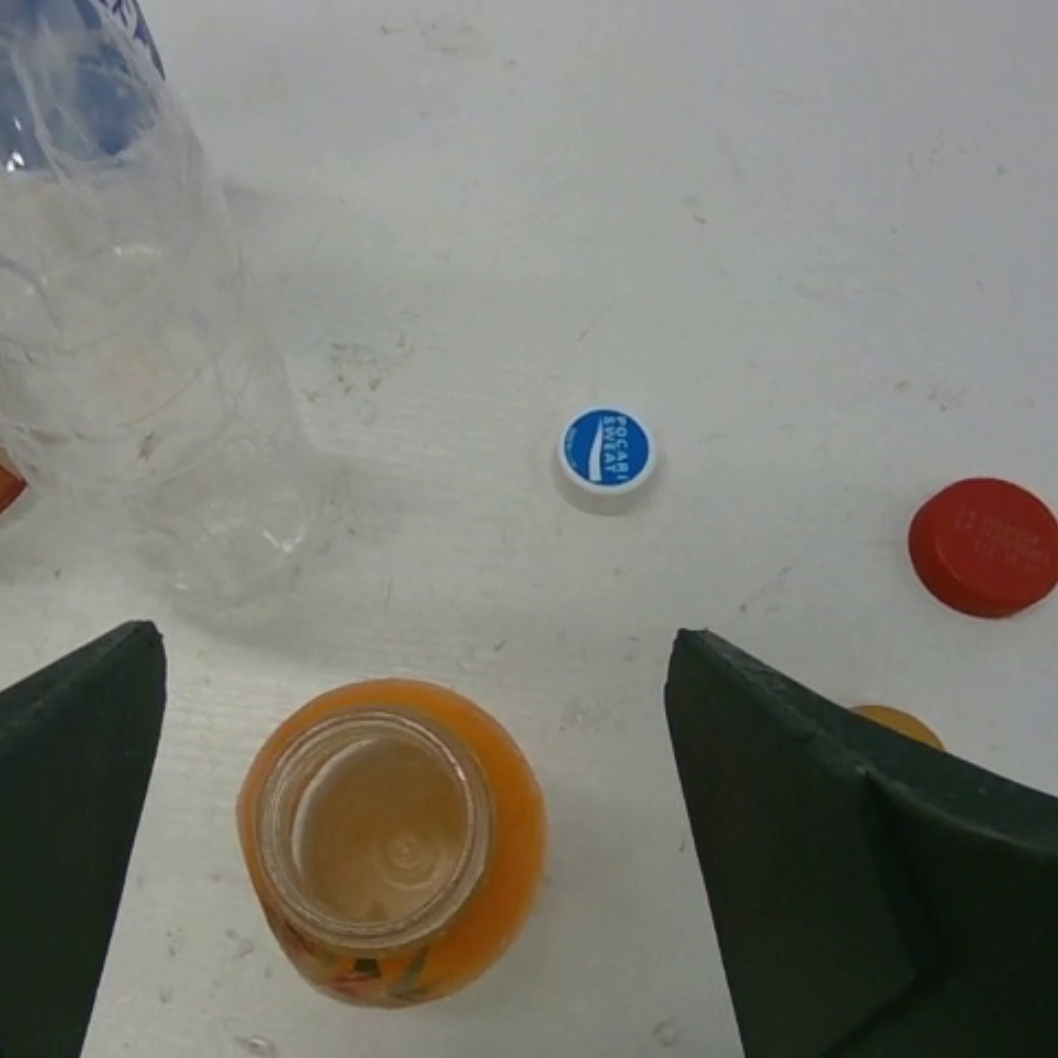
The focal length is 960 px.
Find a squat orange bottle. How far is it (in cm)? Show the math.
Location: (391, 803)
Opposite edges: (338, 691), (456, 988)
Size in pixels = √((456 - 338)² + (988 - 691)²) = 320 px
True size ≈ 5.6 cm
Depth = focal length · true size / size in pixels = 960 · 5.6 / 320 = 16.8 cm
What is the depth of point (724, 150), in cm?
33.2
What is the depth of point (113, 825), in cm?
12.6
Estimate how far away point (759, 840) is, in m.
0.11
